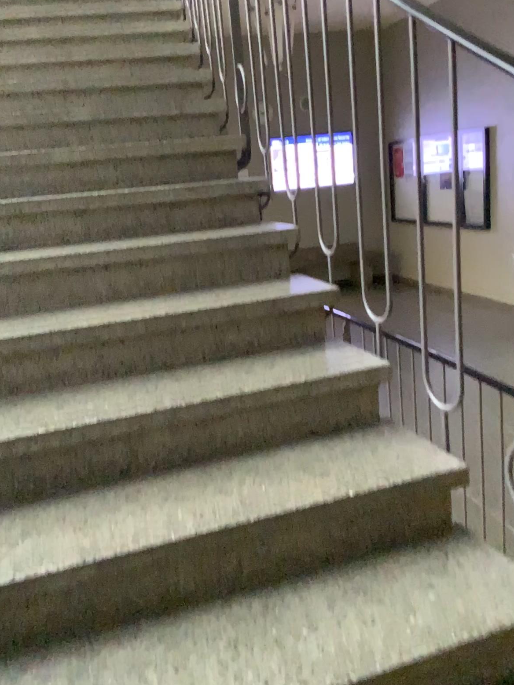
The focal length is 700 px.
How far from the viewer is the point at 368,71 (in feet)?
5.52

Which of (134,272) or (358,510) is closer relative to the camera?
(358,510)

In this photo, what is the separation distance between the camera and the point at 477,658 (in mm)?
1254

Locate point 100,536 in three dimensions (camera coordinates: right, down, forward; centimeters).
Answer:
(-31, 38, 138)

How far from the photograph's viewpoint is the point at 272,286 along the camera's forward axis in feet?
7.00

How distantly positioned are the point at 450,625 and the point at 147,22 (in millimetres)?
3560

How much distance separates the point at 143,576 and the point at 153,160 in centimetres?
178

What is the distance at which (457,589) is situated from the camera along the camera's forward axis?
1371mm

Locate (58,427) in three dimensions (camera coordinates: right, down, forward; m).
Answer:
(-0.44, 0.19, 1.55)

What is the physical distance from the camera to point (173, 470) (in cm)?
164

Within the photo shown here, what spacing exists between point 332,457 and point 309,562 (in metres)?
0.29

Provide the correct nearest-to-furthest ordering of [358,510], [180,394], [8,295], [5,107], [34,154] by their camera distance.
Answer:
1. [358,510]
2. [180,394]
3. [8,295]
4. [34,154]
5. [5,107]

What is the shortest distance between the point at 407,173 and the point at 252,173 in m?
1.01

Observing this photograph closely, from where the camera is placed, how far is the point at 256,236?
219cm

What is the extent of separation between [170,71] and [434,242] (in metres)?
2.18

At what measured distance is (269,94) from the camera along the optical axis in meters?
2.35

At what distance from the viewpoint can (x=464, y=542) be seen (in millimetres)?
1560

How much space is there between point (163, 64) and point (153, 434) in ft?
7.77

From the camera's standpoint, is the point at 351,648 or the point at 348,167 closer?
the point at 351,648

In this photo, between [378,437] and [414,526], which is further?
[378,437]

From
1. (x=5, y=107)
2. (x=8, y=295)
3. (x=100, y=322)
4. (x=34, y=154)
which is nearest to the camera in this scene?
(x=100, y=322)

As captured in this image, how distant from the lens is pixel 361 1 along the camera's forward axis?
174 cm

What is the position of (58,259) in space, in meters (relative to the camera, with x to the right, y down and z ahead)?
(-0.59, -0.25, 2.07)
